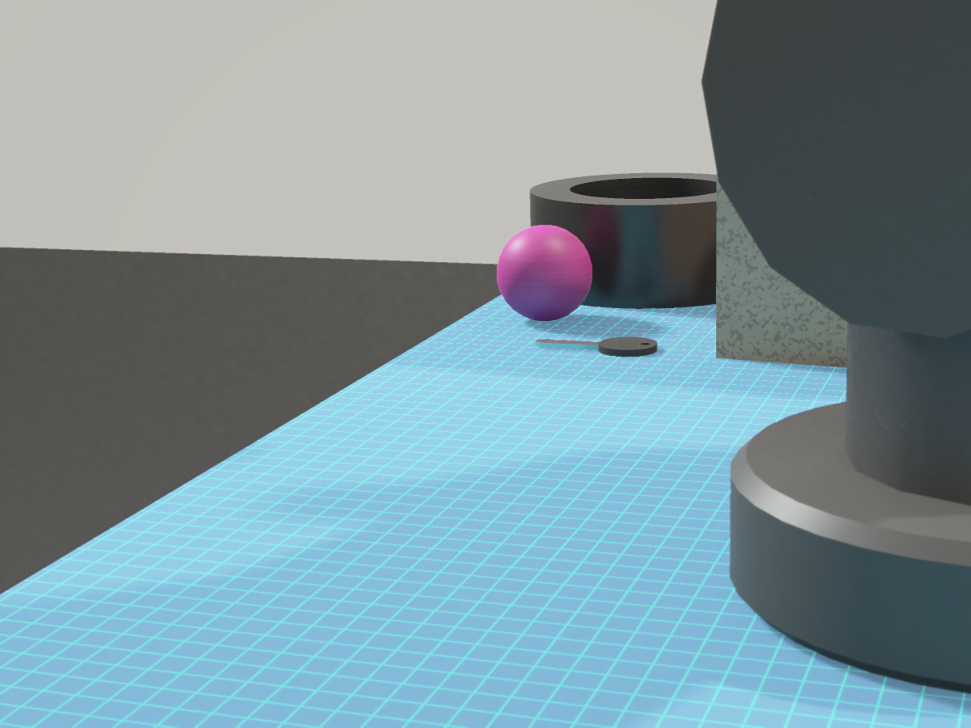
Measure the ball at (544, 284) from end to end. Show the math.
Physical size ≈ 4.2 cm
Endpoints: (544, 225), (544, 320)
Size in pixels = 320 − 225 = 95 px
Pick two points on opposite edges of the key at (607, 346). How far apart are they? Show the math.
Physical size ≈ 5.0 cm
Endpoints: (539, 346), (657, 346)
Size in pixels = 657 − 539 = 118 px
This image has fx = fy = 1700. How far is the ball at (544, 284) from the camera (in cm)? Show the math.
Depth = focal length × physical size / size in pixels = 1700 × 4.2 / 95 = 75.2 cm
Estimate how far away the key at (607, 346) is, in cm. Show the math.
Depth = focal length × physical size / size in pixels = 1700 × 5.0 / 118 = 72.0 cm
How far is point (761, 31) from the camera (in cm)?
38.3
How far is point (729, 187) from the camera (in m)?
0.397
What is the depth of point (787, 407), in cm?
60.9
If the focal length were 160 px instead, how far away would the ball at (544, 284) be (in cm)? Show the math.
Depth = focal length × physical size / size in pixels = 160 × 4.2 / 95 = 7.1 cm
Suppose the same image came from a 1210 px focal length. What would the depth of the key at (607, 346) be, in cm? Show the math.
Depth = focal length × physical size / size in pixels = 1210 × 5.0 / 118 = 51.3 cm
